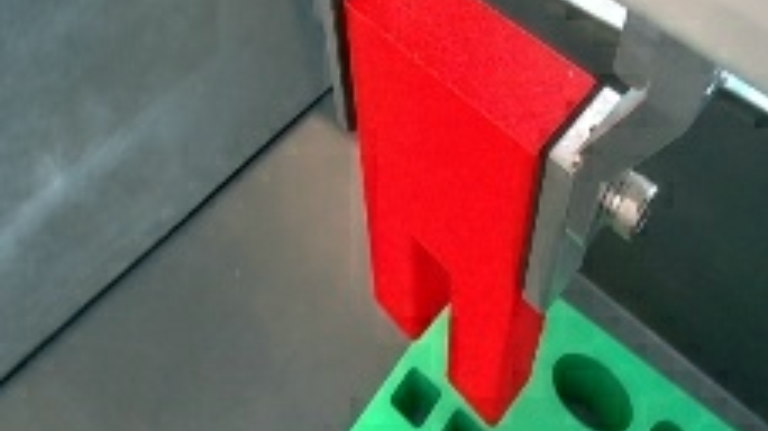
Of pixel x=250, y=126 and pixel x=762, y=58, pixel x=250, y=126 is lower.
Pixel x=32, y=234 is 4.8 centimeters above the table.
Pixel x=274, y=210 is 0.0 centimeters above the table.
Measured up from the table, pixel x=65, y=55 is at 10.4 centimeters.
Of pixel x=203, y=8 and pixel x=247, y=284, pixel x=203, y=8 is higher.
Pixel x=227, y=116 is 3.0 centimeters above the table.
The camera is 37.0 centimeters above the table.
